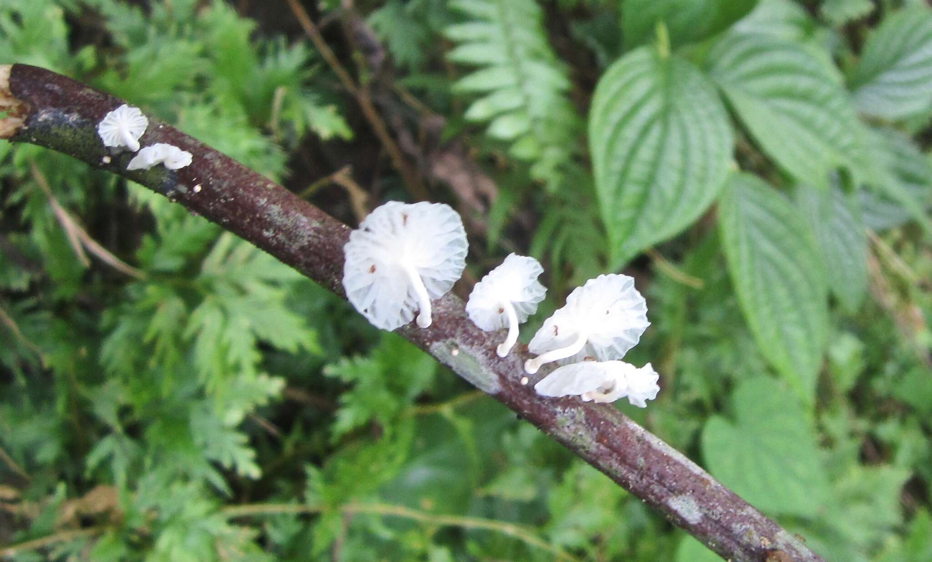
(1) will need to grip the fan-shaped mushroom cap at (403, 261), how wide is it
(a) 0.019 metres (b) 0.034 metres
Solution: a
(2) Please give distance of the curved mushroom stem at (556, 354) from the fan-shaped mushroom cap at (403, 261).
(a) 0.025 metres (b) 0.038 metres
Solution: a
